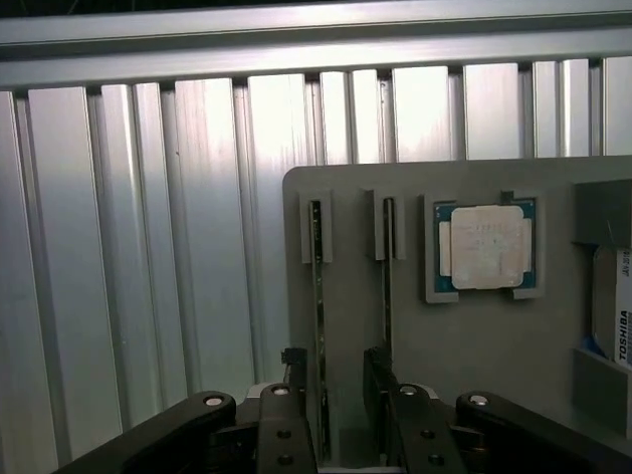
From where the picture was taken, the spot at [223, 288] is about 226 millimetres away.
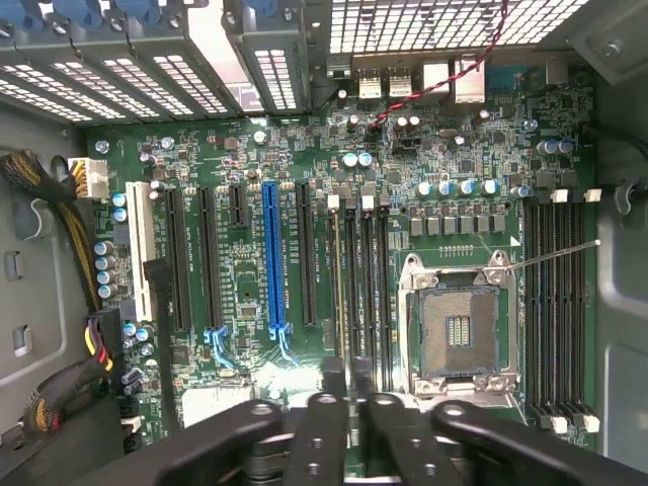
From where the picture was taken, the spot at [407, 122] is about 243 millimetres away.
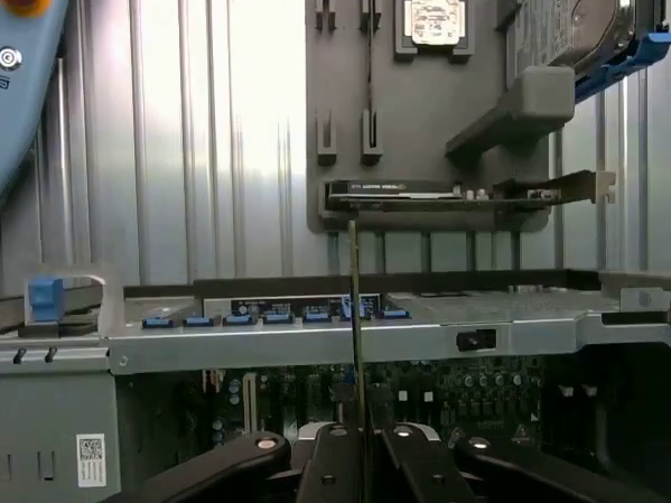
From where the picture was taken, the spot at [149, 300] is about 348 millimetres away.
